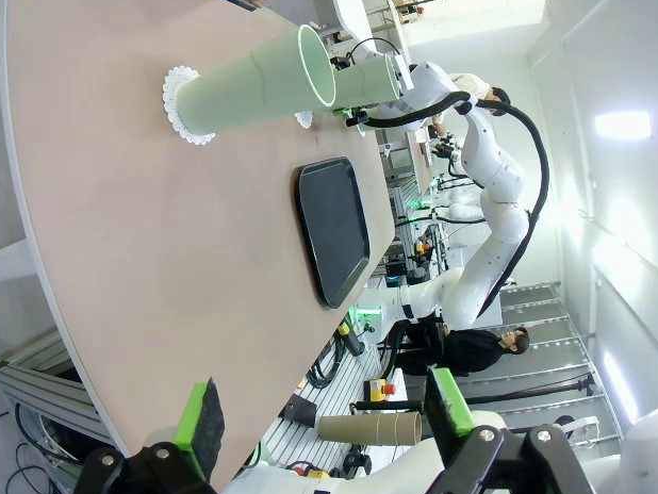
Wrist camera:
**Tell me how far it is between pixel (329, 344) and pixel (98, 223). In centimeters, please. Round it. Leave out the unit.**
84

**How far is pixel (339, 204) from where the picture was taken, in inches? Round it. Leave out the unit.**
32

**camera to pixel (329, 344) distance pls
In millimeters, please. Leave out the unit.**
1044

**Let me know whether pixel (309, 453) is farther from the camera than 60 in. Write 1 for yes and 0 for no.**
0

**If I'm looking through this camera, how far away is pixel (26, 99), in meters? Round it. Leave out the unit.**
0.21

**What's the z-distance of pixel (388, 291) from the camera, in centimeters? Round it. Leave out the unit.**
124

